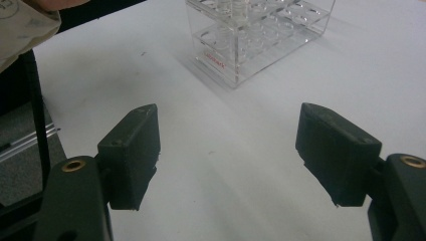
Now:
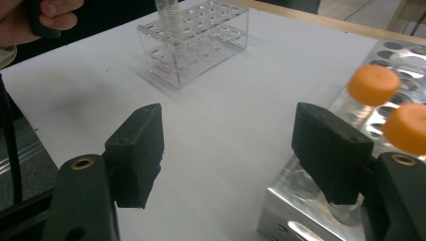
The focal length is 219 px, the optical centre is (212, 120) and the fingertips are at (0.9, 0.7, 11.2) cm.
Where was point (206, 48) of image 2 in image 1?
[274, 33]
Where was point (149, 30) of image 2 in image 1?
[202, 5]
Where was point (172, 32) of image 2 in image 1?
[234, 9]
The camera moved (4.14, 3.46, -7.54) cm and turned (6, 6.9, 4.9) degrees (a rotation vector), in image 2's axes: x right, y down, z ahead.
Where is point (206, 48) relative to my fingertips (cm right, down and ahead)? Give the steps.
In image 1: (274, 33)
Lens distortion: small
Corrected for the turn = (274, 33) rotated by (-6, -6.9, -4.9) degrees = (238, 57)
Parallax in x = 238 - 206 = 32 px
Pixels from centre = 238 - 212 = 26 px
Depth = (focal length × move right - pixels from centre × move ahead) / parallax = (219 × 4.14 - 26 × (-7.54)) / 32 = (906.66 - (-196.04)) / 32 = 1102.7 / 32 = 34.5 cm
Right of the camera = (x - centre x) × depth / focal length = (206 - 212) × 34.5 / 219 = -0.9 cm
Down from the camera = (y - centre y) × depth / focal length = (48 - 120) × 34.5 / 219 = -11.3 cm
From the fingertips = (right, down, depth) - fingertips = (-0.9, -11.3, 34.5) - (0.9, 0.7, 11.2) = (-1.8, -12.0, 23.3) cm
Between the fingers? no
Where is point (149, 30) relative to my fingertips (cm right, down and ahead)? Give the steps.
In image 1: (202, 5)
Lens distortion: small
Corrected for the turn = (202, 5) rotated by (-6, -6.9, -4.9) degrees = (168, 34)
Parallax in x = 168 - 149 = 19 px
Pixels from centre = 168 - 212 = -44 px
Depth = (focal length × move right - pixels from centre × move ahead) / parallax = (219 × 4.14 - (-44) × (-7.54)) / 19 = (906.66 - 331.76) / 19 = 574.9 / 19 = 30.3 cm
Right of the camera = (x - centre x) × depth / focal length = (149 - 212) × 30.3 / 219 = -8.7 cm
Down from the camera = (y - centre y) × depth / focal length = (30 - 120) × 30.3 / 219 = -12.5 cm
From the fingertips = (right, down, depth) - fingertips = (-8.7, -12.5, 30.3) - (0.9, 0.7, 11.2) = (-9.6, -13.2, 19.1) cm
Between the fingers? no
